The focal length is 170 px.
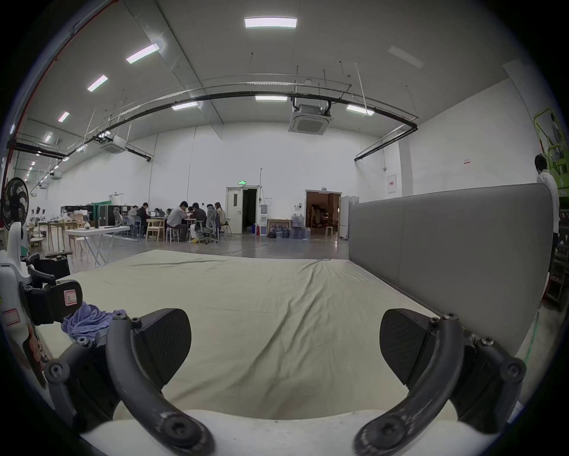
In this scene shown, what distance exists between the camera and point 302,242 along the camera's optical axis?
19.689 feet

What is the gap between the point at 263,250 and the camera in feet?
14.269

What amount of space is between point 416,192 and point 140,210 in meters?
11.019

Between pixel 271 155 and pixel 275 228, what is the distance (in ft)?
10.591

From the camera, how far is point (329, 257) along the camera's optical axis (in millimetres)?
3813

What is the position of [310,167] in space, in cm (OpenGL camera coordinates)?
(115.2, 270.3, -715.8)

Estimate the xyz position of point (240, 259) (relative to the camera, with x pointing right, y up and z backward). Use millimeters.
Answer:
(-367, -263, -1354)

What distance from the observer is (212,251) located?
12.728 ft

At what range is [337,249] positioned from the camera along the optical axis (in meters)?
4.837

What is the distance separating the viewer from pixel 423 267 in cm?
56.7

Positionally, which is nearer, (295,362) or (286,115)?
(295,362)

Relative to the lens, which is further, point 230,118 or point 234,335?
point 230,118

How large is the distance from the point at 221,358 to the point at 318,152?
7.959 metres

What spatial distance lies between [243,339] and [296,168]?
24.160 ft

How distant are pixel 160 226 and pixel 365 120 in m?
9.010

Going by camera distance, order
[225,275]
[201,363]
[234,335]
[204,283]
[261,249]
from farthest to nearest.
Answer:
[261,249], [225,275], [204,283], [234,335], [201,363]

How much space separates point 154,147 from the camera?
6551mm

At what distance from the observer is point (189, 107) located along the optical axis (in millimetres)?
5070

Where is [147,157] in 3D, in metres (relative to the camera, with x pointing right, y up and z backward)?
(-7.044, 3.640, -6.246)

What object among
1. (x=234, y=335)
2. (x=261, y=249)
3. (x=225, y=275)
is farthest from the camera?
(x=261, y=249)

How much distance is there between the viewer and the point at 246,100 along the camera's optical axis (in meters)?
5.213

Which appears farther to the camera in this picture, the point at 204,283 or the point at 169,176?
the point at 169,176

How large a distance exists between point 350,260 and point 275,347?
1168mm
